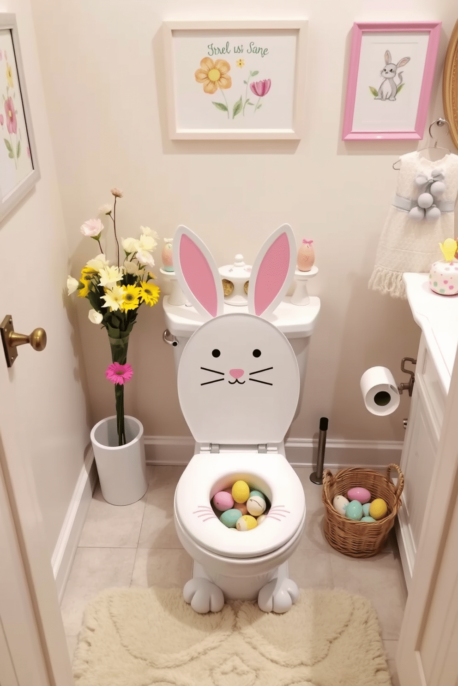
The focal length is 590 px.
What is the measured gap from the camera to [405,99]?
1647mm

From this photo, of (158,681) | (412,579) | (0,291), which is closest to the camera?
(0,291)

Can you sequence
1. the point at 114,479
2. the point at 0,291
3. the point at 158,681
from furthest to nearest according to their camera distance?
the point at 114,479, the point at 158,681, the point at 0,291

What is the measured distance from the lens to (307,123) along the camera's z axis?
5.59ft

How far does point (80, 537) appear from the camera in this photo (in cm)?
204

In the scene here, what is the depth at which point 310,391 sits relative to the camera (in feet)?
7.08

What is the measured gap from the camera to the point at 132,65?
1652 mm

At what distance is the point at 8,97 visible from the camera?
1.42 m

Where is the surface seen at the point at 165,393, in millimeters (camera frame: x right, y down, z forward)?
(-236, 189, 2197)

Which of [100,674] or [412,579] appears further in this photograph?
[100,674]

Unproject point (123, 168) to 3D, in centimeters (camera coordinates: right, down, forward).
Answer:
(-32, -53, 179)

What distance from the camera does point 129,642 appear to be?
5.54 ft

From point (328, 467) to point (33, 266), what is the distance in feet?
4.43

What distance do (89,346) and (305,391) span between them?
795 mm

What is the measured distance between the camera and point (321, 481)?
2250mm

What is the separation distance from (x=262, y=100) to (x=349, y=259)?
56 centimetres

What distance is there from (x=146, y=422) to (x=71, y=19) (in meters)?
1.36

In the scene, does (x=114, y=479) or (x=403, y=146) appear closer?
(x=403, y=146)

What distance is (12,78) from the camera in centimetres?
145

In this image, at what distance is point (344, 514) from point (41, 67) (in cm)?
163

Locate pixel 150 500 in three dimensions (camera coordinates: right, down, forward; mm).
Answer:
(-291, 584, 2186)

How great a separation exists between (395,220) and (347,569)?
1.11m

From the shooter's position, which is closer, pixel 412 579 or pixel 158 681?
pixel 412 579
